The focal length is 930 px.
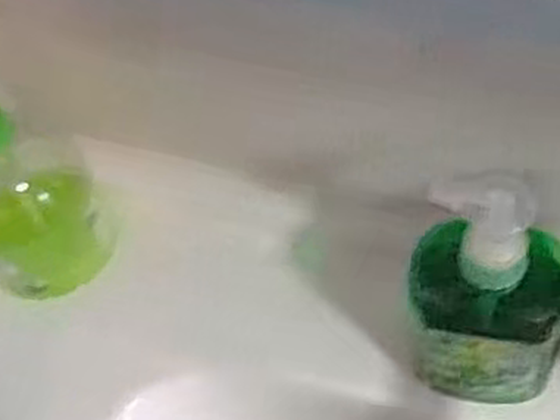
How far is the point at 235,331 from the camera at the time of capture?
0.605m

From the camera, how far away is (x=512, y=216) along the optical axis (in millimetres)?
390

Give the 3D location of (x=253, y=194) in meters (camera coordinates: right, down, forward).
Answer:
(-0.016, -0.010, 0.608)

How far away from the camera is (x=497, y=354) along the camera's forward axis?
45.7 centimetres

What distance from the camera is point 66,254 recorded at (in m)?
0.574

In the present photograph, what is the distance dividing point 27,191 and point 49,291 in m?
0.066

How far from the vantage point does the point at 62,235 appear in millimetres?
571

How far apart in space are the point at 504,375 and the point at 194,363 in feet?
0.693

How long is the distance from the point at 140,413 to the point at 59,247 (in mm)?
111

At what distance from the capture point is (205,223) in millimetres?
607

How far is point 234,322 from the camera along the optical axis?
605 mm

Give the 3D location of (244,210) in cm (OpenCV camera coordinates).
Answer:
(-2.2, 0.1, 60.8)

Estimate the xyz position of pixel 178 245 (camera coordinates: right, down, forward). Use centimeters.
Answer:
(-6.4, 2.3, 60.5)

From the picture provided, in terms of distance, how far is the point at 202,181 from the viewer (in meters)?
0.607

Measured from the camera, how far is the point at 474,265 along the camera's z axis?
419 mm

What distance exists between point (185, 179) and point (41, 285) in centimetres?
10.8
